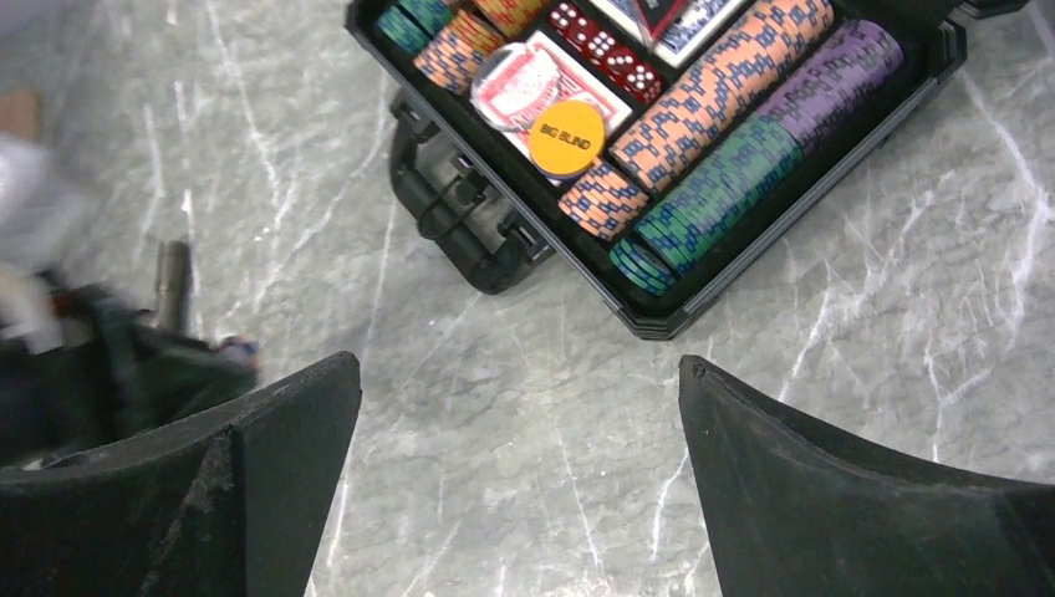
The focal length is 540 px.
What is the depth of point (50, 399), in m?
0.21
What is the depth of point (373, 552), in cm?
36.8
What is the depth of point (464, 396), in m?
0.36
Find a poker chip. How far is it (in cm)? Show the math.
Location: (770, 36)
Edge pixels: (700, 58), (750, 109)
Size in the image = sqrt((750 - 700)^2 + (109 - 58)^2) = 71 px
True size: about 4.0 cm
Depth = focal length * true size / size in the image = 540 * 4.0 / 71 = 30.4 cm
